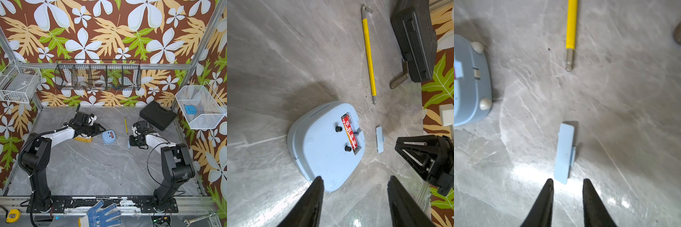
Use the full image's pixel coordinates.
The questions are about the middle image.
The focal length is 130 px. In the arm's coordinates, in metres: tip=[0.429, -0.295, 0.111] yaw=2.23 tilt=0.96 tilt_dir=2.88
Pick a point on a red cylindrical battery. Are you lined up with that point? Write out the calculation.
Red cylindrical battery: pixel (349, 133)
Where the gripper would land if it went straight down: (315, 166)
Offset right in the picture ≈ 0.052 m
Offset up in the picture ≈ 0.027 m
Picture right, in the arm's axes = (cos(yaw), sin(yaw)) = (cos(2.23), sin(2.23)) = (-0.612, 0.790)
Picture up, in the arm's axes = (-sin(yaw), cos(yaw)) = (-0.790, -0.612)
Move = offset right × picture right + offset up × picture up = 0.052 × (-0.612, 0.790) + 0.027 × (-0.790, -0.612) = (-0.053, 0.025) m
Target = tip + move = (0.429, -0.295) + (-0.053, 0.025) = (0.376, -0.270) m
Distance to move = √((-0.053)² + 0.025²) = 0.059 m
Lined up (within 0.02 m)? 0.059 ≥ 0.02, so no
